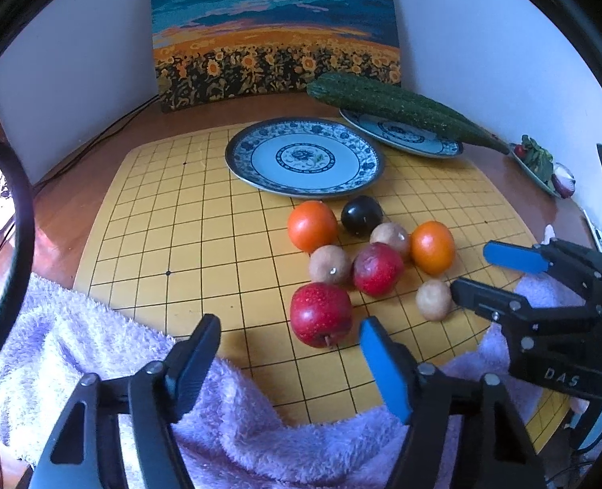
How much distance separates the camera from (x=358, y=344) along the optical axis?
0.124 meters

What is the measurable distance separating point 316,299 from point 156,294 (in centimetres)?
10.2

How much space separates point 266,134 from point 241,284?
0.586 feet

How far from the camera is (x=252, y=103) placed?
13.74 inches

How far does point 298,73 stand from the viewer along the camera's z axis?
1.225 ft

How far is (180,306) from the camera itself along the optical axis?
13.1cm

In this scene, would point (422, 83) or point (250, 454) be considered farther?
point (422, 83)

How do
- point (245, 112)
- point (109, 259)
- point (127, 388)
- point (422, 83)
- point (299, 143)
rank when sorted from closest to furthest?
point (127, 388) → point (109, 259) → point (299, 143) → point (245, 112) → point (422, 83)

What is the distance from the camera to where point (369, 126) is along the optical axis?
0.286 m

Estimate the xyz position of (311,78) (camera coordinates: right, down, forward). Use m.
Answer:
(0.024, -0.313, 0.385)

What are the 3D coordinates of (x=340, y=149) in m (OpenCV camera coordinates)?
(0.042, -0.099, 0.240)

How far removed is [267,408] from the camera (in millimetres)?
92

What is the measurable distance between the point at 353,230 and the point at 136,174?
23.1 cm

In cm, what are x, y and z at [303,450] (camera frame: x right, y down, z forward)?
(0.2, 8.5, 7.5)

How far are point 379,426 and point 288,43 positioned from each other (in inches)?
20.31

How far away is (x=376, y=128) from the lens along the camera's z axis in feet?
0.937

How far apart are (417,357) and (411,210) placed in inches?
4.86

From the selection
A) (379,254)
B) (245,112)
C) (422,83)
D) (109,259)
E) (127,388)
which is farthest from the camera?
(422,83)

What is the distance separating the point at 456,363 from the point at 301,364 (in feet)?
0.280

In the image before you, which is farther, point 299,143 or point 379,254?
point 299,143

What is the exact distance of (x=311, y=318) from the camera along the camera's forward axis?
0.104 meters

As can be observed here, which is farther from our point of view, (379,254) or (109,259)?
(109,259)

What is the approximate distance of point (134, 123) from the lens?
32.6 cm
